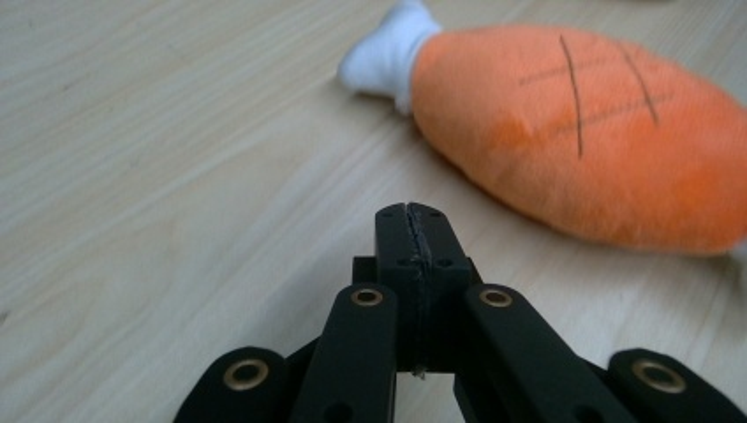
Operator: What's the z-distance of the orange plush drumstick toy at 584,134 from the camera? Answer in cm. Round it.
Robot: 12 cm
